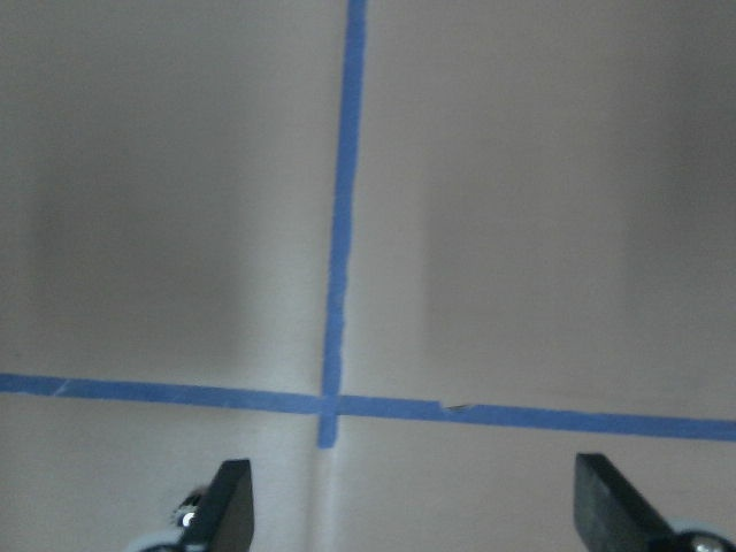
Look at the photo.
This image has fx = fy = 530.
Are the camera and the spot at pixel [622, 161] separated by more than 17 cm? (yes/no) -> yes
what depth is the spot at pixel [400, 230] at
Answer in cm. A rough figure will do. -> 26 cm
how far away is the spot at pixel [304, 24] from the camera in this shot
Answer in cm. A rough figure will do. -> 26 cm
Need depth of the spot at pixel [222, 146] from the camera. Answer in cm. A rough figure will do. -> 26 cm
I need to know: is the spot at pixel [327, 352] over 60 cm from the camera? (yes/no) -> no
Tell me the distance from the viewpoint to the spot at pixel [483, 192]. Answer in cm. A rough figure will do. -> 26 cm
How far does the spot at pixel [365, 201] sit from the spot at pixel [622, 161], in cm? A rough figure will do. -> 12 cm
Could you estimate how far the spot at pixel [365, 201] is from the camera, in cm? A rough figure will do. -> 26 cm
